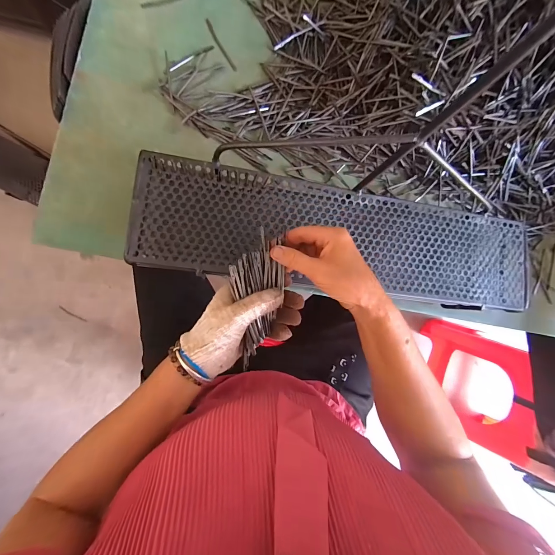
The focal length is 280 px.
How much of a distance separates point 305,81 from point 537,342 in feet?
2.740

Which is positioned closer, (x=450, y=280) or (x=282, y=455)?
(x=282, y=455)

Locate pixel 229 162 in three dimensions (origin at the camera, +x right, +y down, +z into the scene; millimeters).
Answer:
(-80, -193, 450)

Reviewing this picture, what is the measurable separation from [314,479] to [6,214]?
1149 millimetres

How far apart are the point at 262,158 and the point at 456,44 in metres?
0.339

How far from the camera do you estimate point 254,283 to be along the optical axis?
1.042ft

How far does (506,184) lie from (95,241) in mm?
710

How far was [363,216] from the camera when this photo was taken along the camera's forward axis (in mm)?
401

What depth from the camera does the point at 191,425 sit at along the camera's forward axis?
0.302m

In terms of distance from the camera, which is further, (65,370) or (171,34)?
(65,370)

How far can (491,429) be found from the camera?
89.8cm

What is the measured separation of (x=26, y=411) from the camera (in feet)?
3.167

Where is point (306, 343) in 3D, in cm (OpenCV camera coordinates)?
(6.8, 15.5, 66.6)

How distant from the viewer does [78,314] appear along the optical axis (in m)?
0.919

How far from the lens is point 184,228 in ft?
1.151

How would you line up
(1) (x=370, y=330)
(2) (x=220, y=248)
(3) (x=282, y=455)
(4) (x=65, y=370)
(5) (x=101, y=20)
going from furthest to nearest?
(4) (x=65, y=370) → (5) (x=101, y=20) → (2) (x=220, y=248) → (1) (x=370, y=330) → (3) (x=282, y=455)

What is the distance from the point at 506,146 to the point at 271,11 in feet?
1.549

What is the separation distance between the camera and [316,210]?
38.3 centimetres

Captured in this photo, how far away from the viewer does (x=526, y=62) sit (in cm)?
38.7

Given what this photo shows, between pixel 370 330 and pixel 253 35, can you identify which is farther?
pixel 253 35

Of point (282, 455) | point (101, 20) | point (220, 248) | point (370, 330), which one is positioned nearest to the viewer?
point (282, 455)

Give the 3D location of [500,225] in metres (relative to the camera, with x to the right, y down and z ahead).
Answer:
(0.359, -0.086, 0.444)

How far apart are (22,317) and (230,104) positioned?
1046mm
